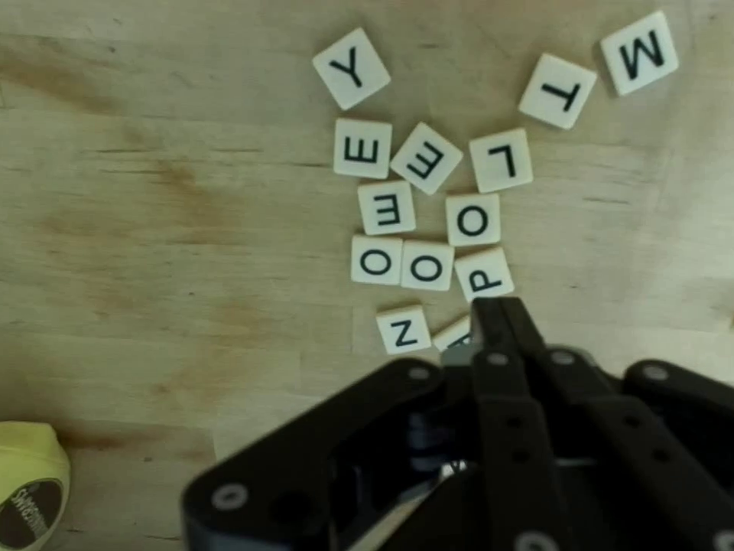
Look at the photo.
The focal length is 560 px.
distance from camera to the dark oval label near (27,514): 24.7cm.
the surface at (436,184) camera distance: 19.2cm.
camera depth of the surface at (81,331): 24.2cm.
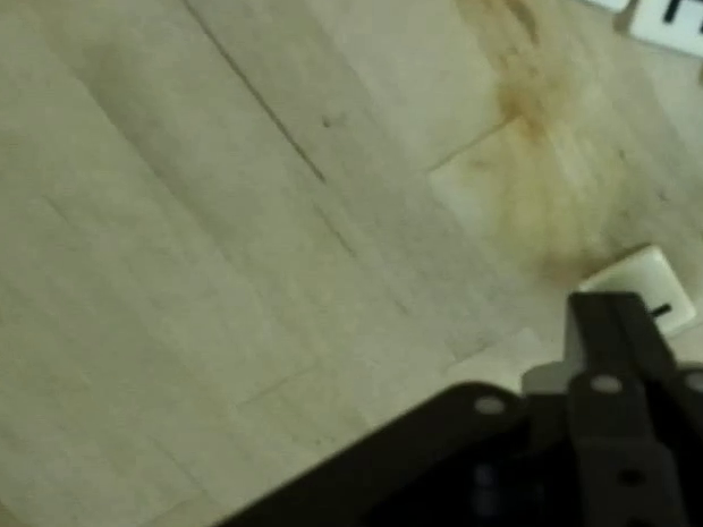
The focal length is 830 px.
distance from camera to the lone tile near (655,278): 16.8cm.
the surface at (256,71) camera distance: 16.4cm.
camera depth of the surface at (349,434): 19.9cm.
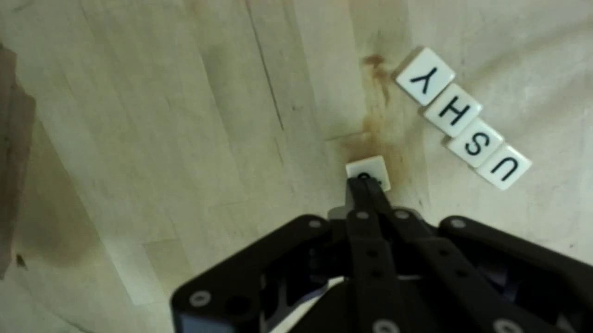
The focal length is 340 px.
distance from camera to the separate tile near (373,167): 16.9cm.
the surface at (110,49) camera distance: 15.9cm.
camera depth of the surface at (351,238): 10.6cm.
